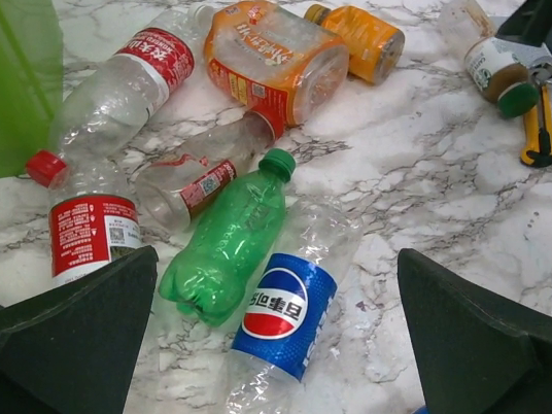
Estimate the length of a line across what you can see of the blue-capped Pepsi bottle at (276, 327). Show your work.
Actual size ≈ 5.4 cm
Edge pixels: (245, 314), (315, 343)
Size in the image = √((315 − 245)² + (343 − 314)²) = 76 px
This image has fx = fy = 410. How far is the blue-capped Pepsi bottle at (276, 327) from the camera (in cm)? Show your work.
Distance from the camera = focal length × actual size ÷ size in the image = 410 × 5.4 ÷ 76 = 29.1 cm
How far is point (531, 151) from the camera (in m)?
0.443
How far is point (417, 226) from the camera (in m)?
0.395
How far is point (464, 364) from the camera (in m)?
0.092
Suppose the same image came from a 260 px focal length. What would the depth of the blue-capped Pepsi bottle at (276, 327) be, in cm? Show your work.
Distance from the camera = focal length × actual size ÷ size in the image = 260 × 5.4 ÷ 76 = 18.5 cm
